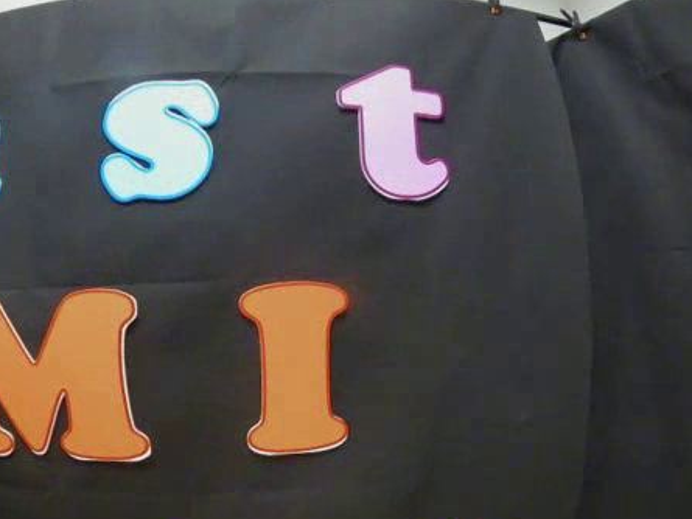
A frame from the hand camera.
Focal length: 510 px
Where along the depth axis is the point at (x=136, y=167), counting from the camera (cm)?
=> Maybe 71.8 centimetres.
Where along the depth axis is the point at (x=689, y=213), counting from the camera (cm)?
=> Maybe 67.9 centimetres.
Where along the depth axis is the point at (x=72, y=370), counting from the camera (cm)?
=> Maybe 65.9 centimetres.
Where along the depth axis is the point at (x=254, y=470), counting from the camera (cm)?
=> Maybe 70.9 centimetres.
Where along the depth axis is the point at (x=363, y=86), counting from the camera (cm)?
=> Maybe 81.2 centimetres.
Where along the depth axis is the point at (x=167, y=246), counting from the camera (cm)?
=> Maybe 71.5 centimetres.
